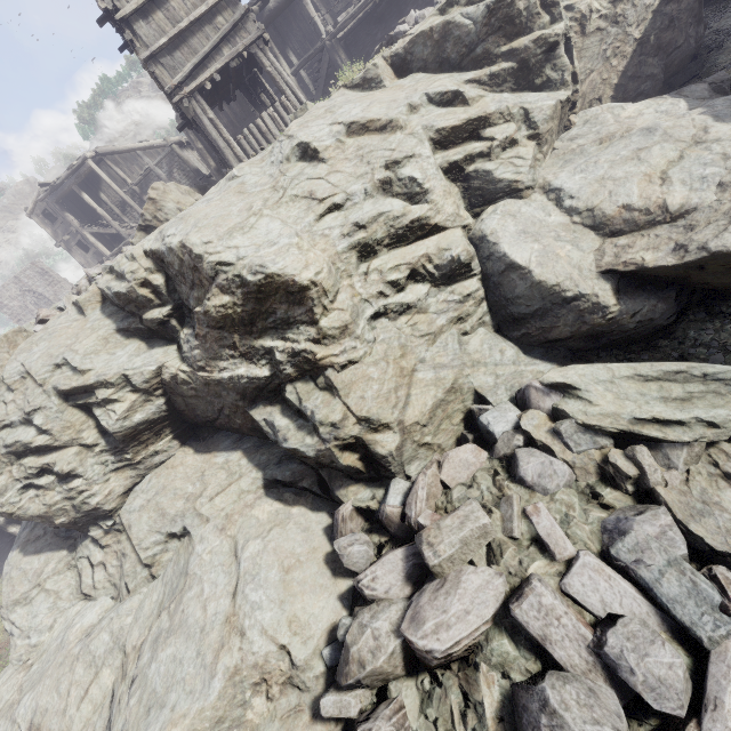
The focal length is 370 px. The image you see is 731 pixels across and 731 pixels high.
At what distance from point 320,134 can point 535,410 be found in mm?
6681

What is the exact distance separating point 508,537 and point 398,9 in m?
22.8

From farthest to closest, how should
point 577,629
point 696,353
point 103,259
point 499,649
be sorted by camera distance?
point 103,259
point 696,353
point 499,649
point 577,629

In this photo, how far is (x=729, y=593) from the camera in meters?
3.53

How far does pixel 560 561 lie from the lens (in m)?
4.29

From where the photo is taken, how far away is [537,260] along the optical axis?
6570mm

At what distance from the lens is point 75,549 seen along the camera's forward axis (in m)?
9.49

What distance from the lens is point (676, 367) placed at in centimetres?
529

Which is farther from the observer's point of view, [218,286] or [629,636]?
[218,286]

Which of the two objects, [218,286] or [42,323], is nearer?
[218,286]

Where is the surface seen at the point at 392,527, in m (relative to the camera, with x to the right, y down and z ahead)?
(0.43, 2.60, 5.88)

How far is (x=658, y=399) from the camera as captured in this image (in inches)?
204

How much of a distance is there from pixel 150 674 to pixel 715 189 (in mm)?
11645

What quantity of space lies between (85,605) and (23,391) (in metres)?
5.42

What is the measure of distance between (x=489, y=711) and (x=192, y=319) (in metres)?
7.45

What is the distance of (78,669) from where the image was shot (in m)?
7.30

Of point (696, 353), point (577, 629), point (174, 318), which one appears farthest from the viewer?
point (174, 318)

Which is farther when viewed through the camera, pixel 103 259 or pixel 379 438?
pixel 103 259

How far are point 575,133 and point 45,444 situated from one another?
14610 millimetres

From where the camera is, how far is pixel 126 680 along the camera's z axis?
6.71 metres

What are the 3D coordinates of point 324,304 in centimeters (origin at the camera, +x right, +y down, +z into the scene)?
(-68, -103, 614)

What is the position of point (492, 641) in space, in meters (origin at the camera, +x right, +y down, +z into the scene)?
(1.45, 3.14, 4.16)

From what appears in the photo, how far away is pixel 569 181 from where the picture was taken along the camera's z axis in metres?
7.34
